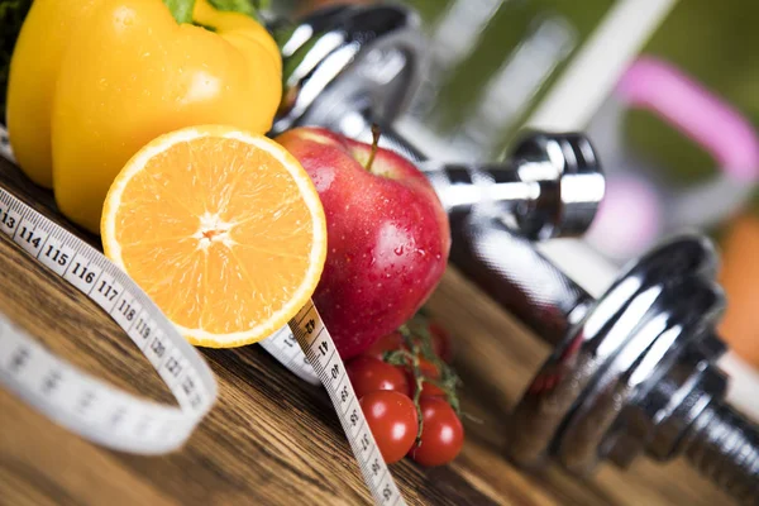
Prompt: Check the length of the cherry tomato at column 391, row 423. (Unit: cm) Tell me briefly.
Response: About 2.5 cm.

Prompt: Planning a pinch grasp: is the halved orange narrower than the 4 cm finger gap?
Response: no

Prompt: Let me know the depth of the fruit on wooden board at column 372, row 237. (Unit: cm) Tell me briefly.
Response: Roughly 48.3 cm from the viewpoint.

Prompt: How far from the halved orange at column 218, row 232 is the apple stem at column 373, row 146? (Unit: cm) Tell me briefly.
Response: Close to 8.0 cm.

